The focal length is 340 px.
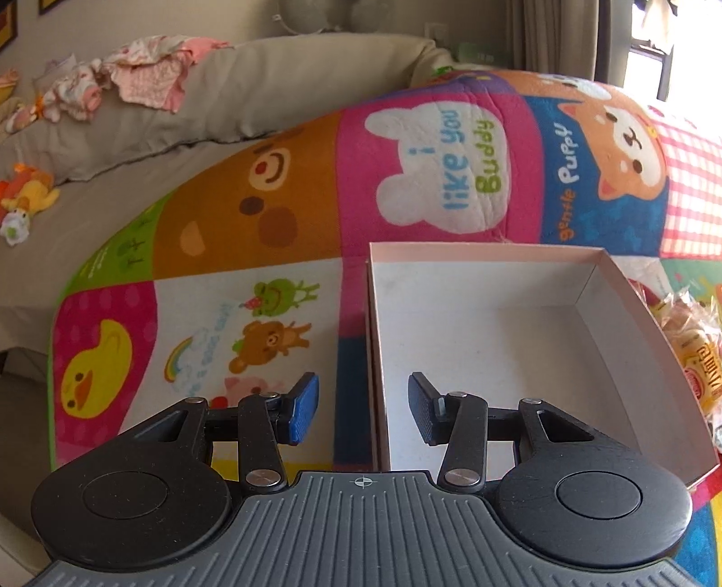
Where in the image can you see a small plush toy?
[27,199]

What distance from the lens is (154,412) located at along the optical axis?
0.734ft

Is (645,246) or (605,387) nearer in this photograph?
(605,387)

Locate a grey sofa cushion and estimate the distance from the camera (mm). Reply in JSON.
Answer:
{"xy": [226, 104], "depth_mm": 743}

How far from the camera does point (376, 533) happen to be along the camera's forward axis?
0.152 ft

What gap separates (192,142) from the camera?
802 mm

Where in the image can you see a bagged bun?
[695,343]

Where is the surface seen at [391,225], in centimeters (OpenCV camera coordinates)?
(2.6, -6.7, 30.3)

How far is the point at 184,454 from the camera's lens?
64mm

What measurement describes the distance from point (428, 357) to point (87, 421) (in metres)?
0.333

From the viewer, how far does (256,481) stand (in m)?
0.059

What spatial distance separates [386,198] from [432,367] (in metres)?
0.156

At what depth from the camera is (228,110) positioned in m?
0.755

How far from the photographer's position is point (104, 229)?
1.810 ft

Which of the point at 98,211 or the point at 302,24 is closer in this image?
the point at 98,211

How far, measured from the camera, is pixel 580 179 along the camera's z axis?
280 millimetres

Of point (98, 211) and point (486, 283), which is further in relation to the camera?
point (98, 211)

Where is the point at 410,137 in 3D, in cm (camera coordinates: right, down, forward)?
(4.4, -15.0, 28.7)

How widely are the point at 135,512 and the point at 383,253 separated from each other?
202mm

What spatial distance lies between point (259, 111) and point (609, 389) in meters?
0.921
